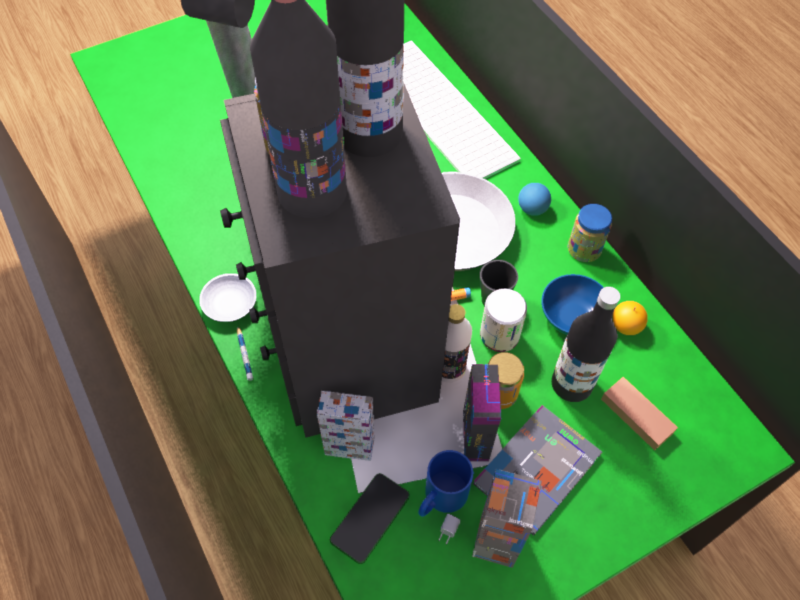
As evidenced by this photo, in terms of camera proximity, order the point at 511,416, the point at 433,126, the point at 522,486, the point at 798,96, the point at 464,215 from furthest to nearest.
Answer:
the point at 798,96 > the point at 433,126 > the point at 464,215 > the point at 511,416 > the point at 522,486

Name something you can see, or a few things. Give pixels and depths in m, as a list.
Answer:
- pencil (244, 355): 1.488 m
- box (507, 518): 1.122 m

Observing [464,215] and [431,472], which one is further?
[464,215]

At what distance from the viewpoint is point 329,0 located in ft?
2.870

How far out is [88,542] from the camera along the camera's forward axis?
1949 millimetres

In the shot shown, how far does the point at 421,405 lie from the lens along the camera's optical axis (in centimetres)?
144.1

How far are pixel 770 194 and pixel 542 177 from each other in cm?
117.2

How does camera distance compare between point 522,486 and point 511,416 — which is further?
point 511,416

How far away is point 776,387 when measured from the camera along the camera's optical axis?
1398 millimetres

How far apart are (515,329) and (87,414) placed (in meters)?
0.718

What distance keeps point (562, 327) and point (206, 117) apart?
0.916 m

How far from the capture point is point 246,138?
1072 millimetres

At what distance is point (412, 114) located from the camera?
43.19 inches

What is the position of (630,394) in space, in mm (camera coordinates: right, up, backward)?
(408, -167, -1435)

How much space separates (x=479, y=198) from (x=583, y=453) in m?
0.577

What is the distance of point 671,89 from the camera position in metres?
2.768

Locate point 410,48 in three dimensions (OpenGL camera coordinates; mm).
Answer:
(25, 593, -1911)

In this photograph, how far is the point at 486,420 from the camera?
1243 mm
